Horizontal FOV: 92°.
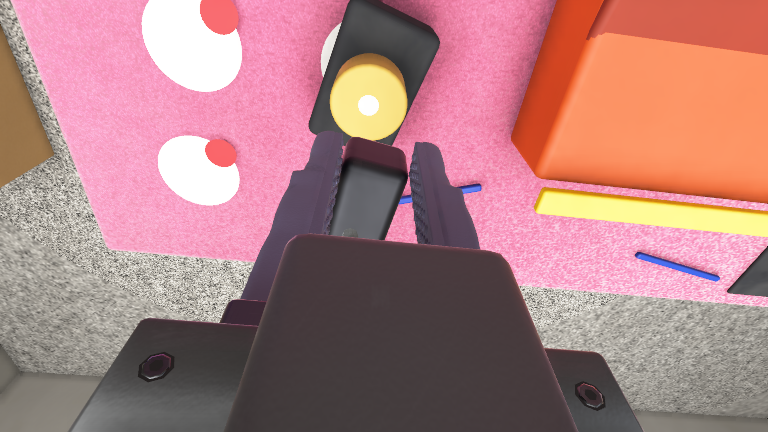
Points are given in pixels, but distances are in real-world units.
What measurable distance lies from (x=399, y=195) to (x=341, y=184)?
26 mm

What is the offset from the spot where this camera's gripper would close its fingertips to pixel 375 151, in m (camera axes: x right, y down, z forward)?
(-0.001, -0.002, 0.004)

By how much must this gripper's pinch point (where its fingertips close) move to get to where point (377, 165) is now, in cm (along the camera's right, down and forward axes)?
(0.0, 0.6, -0.6)

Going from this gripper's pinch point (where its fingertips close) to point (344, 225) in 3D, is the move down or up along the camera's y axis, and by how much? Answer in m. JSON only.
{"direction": "down", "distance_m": 0.032}

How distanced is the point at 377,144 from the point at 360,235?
44mm

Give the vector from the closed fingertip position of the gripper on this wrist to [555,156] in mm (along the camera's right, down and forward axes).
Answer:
(151, -24, 156)

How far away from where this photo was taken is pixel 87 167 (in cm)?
42.7

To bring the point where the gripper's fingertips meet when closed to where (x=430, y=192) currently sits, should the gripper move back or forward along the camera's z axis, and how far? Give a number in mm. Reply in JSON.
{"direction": "back", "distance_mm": 38}

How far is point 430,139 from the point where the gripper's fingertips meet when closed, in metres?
0.26

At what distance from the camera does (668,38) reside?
10.58 inches

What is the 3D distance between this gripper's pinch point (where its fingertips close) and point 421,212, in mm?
50

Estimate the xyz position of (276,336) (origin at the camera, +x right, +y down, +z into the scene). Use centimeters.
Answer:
(-1.1, 1.2, 3.7)

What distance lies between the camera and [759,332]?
1.78m

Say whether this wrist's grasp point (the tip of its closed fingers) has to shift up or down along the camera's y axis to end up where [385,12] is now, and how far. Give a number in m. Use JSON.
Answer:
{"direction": "up", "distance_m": 0.130}

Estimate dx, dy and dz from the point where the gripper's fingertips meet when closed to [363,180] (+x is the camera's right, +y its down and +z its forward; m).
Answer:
(-0.006, 0.012, -0.005)

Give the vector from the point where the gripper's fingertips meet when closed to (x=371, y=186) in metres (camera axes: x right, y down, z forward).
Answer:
(-0.002, 0.015, -0.003)

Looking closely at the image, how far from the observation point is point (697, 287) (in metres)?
0.54

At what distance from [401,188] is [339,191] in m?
0.03

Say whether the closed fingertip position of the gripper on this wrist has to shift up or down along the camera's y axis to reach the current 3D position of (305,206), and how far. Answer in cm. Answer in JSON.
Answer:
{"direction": "down", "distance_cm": 2.5}

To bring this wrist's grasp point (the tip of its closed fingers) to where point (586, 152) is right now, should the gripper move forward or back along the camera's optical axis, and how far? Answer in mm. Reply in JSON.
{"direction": "forward", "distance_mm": 154}
